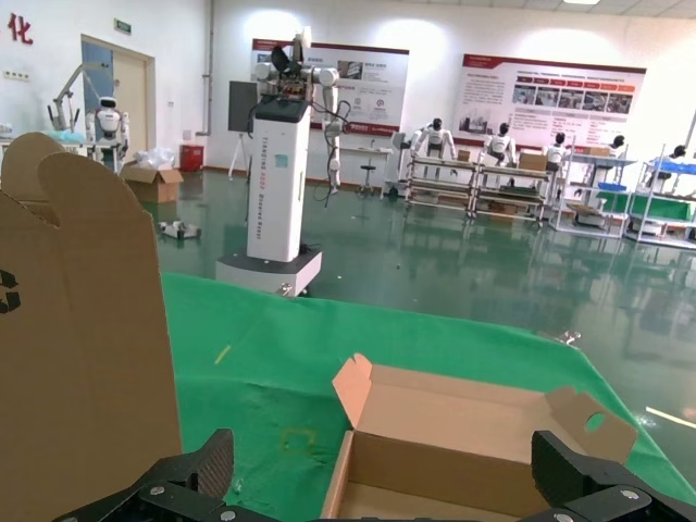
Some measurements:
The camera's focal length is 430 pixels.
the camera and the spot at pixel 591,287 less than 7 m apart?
Yes.
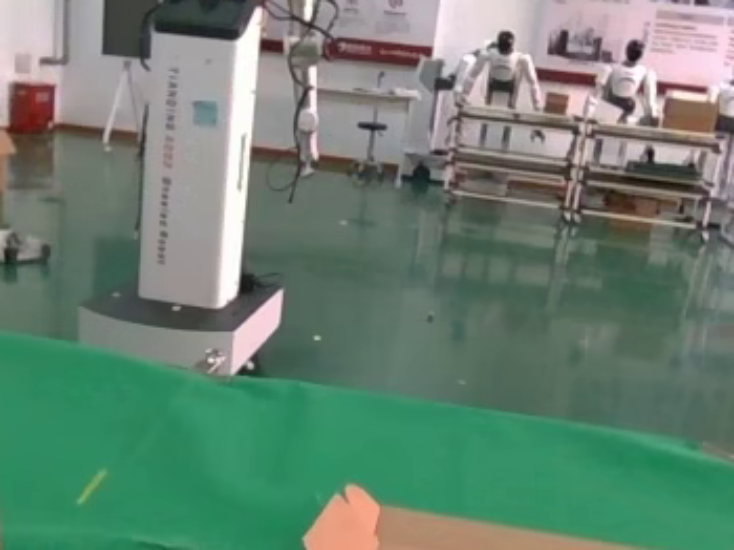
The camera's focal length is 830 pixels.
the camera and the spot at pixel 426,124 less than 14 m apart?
Yes.
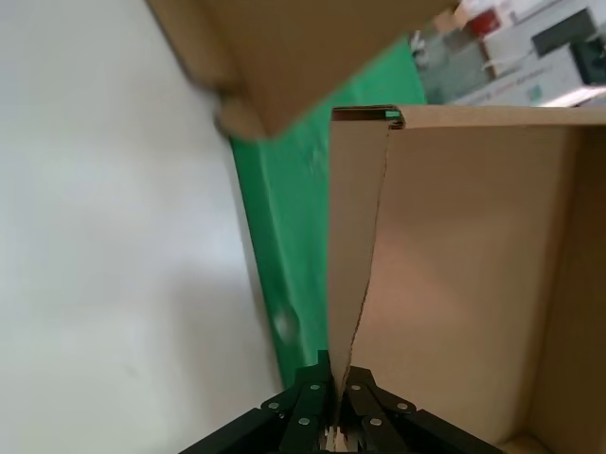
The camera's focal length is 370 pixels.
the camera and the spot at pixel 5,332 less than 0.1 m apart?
No.
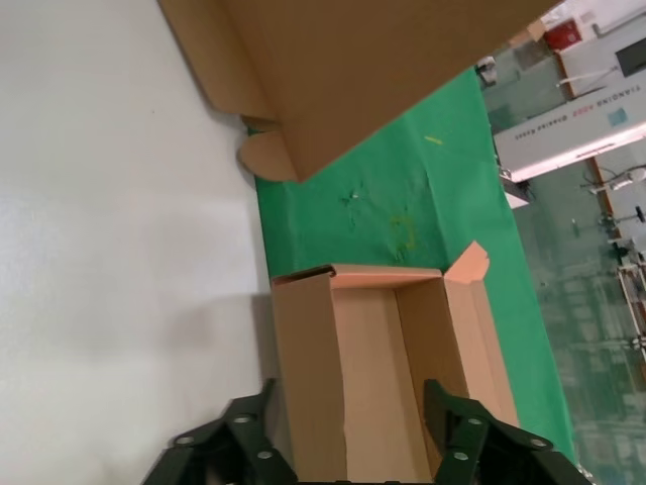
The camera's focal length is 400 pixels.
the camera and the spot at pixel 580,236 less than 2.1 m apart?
No.
